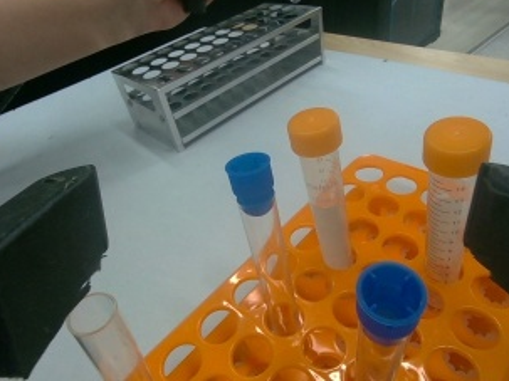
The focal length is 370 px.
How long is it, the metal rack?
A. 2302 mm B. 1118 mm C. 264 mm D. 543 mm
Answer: C
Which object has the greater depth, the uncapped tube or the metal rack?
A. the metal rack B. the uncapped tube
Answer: A
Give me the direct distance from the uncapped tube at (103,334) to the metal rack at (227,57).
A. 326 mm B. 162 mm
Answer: A
